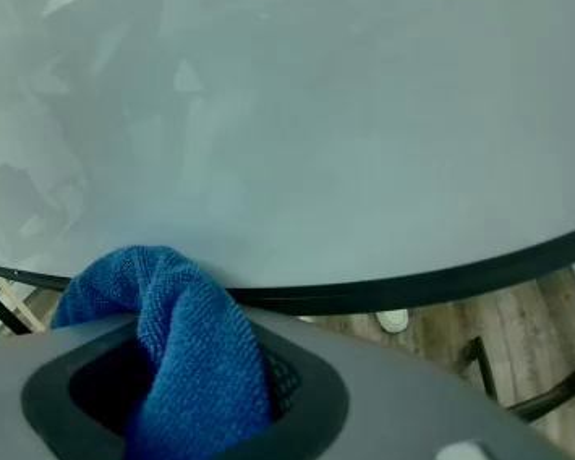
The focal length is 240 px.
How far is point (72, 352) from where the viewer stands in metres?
0.054

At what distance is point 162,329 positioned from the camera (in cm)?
7.8

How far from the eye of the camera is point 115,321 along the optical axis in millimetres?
79

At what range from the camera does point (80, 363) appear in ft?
0.169

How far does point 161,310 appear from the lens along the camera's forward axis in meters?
0.080
